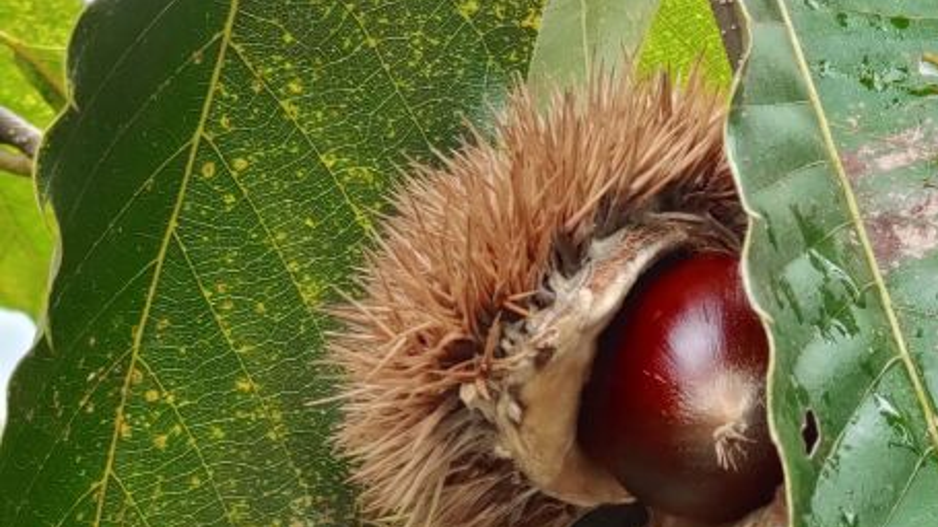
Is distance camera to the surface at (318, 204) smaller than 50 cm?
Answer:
yes
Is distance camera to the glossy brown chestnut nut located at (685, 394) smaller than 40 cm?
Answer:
yes
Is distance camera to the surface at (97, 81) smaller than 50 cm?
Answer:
yes
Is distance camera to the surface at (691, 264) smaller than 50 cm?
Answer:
yes
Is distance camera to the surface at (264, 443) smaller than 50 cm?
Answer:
yes
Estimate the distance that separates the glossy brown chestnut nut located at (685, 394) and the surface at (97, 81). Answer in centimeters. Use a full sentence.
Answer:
The glossy brown chestnut nut located at (685, 394) and the surface at (97, 81) sit about 6.9 cm from each other.
